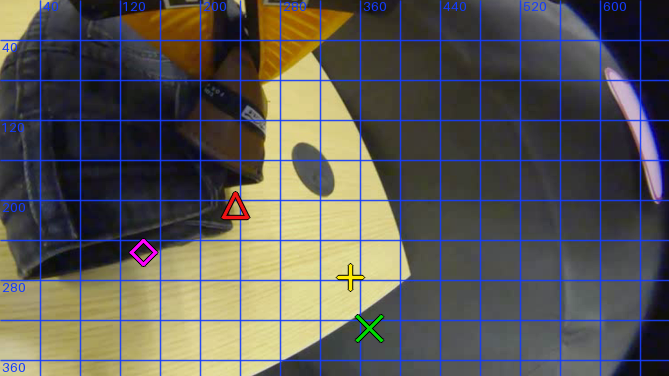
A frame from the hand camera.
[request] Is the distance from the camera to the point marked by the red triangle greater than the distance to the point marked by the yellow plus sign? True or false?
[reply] false
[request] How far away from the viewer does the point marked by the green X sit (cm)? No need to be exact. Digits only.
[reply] 37
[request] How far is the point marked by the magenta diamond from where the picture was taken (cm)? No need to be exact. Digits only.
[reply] 11
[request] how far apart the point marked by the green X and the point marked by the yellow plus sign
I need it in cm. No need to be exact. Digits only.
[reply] 18
